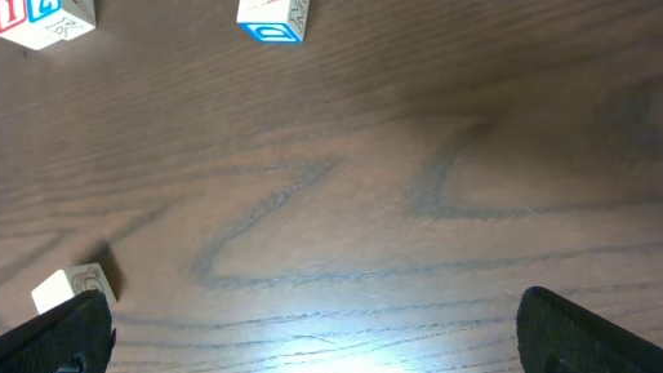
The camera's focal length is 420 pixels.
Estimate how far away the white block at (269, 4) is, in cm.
23.7
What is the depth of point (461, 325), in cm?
20.6
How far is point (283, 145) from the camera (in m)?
0.244
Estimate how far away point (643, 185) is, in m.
0.187
